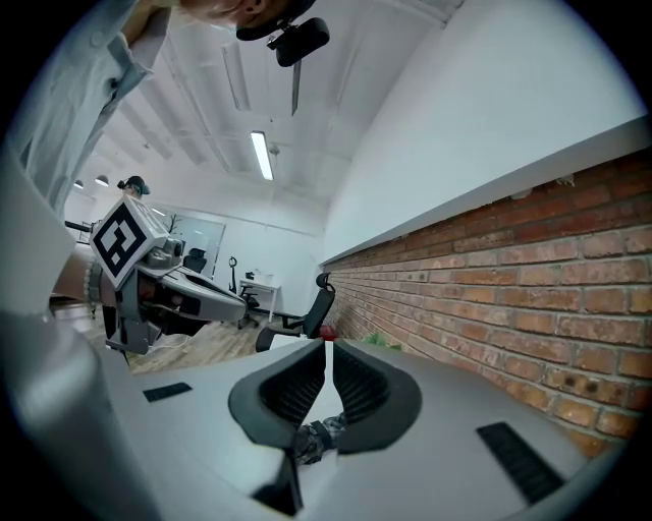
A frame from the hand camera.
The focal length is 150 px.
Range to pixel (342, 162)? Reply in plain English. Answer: Pixel (342, 162) sits 253.2 centimeters from the camera.
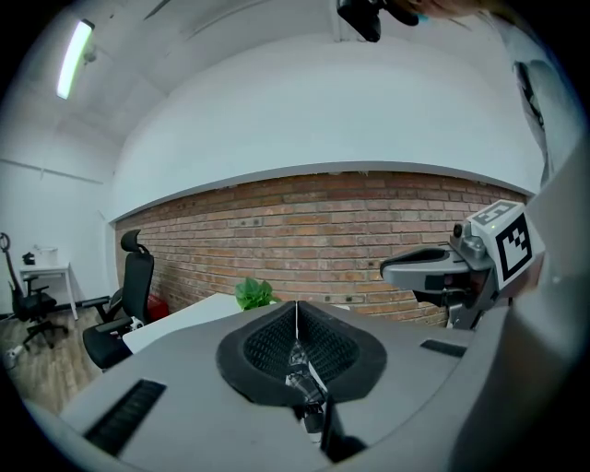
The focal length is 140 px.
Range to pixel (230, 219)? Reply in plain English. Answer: Pixel (230, 219) sits 83.9 centimeters from the camera.
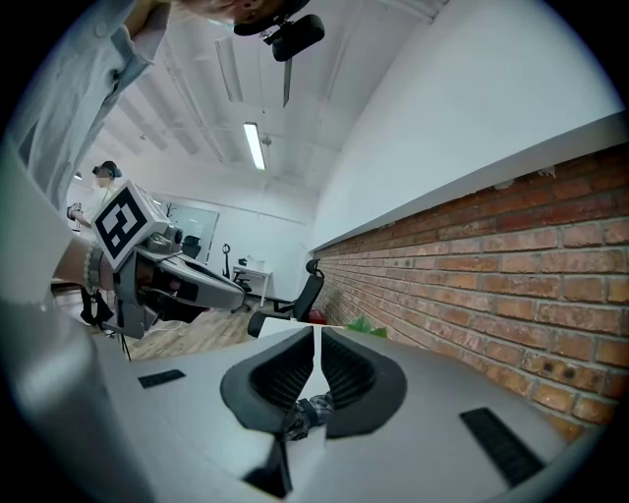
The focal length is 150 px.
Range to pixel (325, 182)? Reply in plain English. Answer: Pixel (325, 182) sits 327.9 centimeters from the camera.
